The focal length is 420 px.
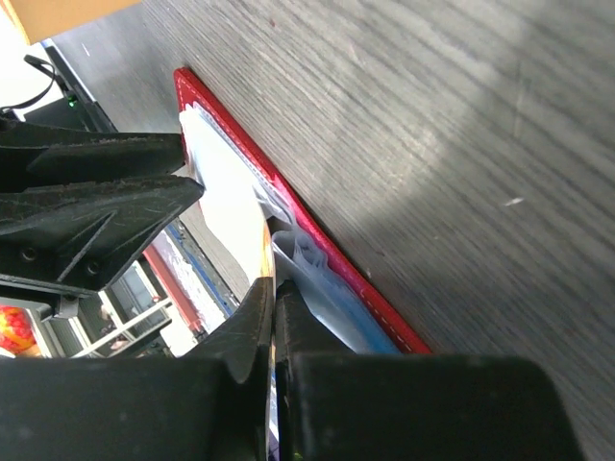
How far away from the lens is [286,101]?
10.2 centimetres

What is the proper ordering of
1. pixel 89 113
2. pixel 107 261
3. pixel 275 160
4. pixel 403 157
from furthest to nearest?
pixel 89 113, pixel 107 261, pixel 275 160, pixel 403 157

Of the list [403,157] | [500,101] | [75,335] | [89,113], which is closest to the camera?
[500,101]

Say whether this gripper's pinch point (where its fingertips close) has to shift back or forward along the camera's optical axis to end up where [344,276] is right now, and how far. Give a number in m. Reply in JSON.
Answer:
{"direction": "back", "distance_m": 0.028}

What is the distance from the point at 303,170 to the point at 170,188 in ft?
0.257

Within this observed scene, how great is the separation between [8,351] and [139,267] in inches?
51.20

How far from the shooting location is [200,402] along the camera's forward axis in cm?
3.2

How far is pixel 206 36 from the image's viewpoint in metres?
0.119

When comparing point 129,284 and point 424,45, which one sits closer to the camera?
point 424,45

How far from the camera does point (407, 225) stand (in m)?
0.088

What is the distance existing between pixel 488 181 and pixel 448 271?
1.01 inches

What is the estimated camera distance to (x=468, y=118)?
0.062 metres

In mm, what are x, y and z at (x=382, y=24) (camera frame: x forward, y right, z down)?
(65, 12, -32)

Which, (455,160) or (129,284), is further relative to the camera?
(129,284)

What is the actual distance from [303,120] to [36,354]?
4288mm

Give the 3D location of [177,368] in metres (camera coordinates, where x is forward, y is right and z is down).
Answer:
(0.032, -0.010, 0.011)

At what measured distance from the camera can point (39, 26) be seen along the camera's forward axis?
0.093 meters

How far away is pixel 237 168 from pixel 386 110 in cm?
7.8

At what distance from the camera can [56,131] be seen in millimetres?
173

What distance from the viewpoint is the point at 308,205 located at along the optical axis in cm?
12.3

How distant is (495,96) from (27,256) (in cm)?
18.7

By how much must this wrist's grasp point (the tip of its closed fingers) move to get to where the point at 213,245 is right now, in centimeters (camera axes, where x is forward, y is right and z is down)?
(14.4, -5.5, -0.9)

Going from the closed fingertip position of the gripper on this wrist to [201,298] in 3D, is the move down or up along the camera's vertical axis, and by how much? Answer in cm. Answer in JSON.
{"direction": "down", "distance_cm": 7.1}

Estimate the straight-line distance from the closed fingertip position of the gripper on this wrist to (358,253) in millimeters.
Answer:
46

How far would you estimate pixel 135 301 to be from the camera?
3.796m

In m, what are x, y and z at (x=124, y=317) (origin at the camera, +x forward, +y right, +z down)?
(3.730, -1.694, 0.804)

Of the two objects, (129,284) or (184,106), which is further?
(129,284)
